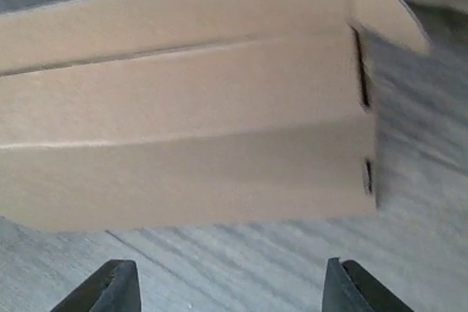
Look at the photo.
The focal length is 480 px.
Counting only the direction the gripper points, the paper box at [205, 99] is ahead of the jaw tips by 6.5 cm.
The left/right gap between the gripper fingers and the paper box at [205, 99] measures 0.8 cm to the left.
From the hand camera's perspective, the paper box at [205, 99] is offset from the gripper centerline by 1.4 cm up.
